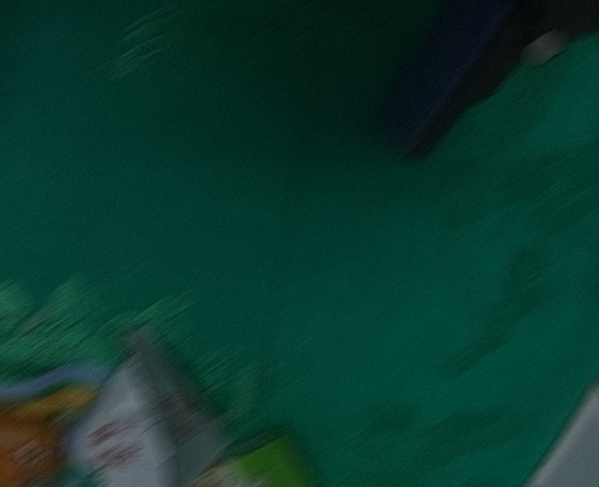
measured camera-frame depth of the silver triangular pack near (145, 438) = 120 mm
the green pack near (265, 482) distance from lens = 167 mm
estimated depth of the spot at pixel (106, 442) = 124 mm
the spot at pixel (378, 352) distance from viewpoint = 159 mm
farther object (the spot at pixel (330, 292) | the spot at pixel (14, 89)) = the spot at pixel (330, 292)
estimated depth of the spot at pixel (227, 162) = 117 mm
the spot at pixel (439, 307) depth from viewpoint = 154 mm
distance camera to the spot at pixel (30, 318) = 126 mm
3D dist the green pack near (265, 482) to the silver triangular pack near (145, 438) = 65 mm
